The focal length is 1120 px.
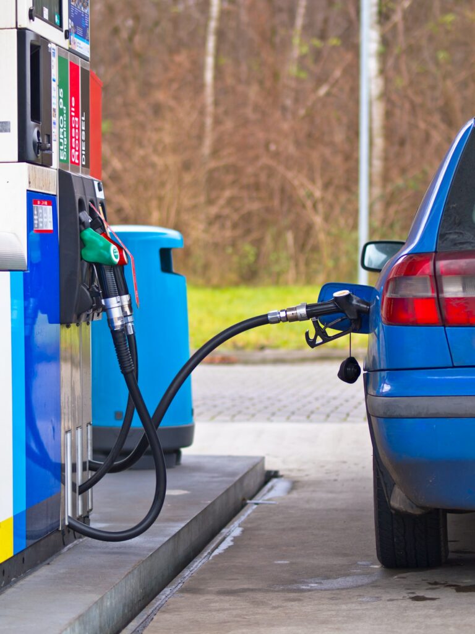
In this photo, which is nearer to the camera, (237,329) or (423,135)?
(237,329)

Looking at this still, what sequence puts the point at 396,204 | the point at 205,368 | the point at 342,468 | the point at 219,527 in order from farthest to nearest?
the point at 396,204
the point at 205,368
the point at 342,468
the point at 219,527

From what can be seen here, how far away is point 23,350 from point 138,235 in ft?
7.78

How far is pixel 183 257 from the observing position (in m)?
26.5

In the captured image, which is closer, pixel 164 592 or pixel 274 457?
pixel 164 592

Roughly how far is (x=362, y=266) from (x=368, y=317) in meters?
0.86

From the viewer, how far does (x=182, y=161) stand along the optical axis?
2628 centimetres

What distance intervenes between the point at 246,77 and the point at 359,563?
25.0 metres

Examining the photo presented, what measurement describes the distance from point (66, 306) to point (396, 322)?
4.02 ft

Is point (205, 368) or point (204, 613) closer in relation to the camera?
point (204, 613)

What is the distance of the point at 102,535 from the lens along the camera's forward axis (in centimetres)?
418

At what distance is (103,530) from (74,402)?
1.68 feet

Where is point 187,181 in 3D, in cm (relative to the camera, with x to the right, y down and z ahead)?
(-116, -317, 2620)

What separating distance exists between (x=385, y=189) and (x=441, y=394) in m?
22.1

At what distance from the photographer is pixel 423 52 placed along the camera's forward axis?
2697 centimetres

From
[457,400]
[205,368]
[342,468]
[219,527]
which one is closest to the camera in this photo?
[457,400]

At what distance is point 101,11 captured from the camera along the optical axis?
30.3 m

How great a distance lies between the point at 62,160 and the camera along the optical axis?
4.18 metres

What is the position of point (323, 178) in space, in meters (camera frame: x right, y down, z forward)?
(1.99, -3.21, 26.08)

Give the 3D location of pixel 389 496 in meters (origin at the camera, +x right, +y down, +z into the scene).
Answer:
(0.54, 0.64, 4.03)

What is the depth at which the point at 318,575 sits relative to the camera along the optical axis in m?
4.47

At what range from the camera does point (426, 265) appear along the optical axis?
3.63 m

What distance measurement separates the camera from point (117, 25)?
30234mm
